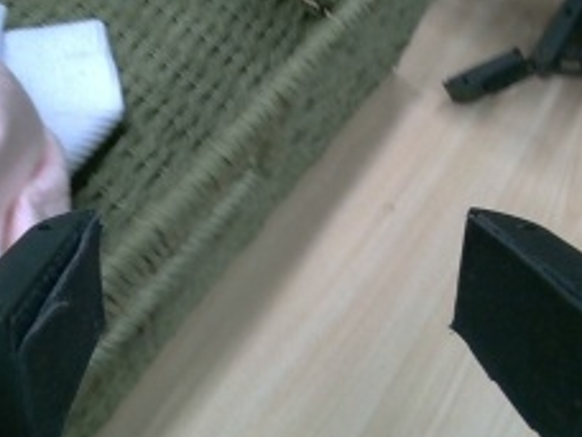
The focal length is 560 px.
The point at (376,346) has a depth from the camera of 25 cm.
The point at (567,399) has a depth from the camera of 8 cm.
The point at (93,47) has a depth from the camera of 26 cm.
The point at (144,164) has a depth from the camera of 25 cm.
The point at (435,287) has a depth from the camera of 27 cm.
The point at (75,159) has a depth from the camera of 23 cm.
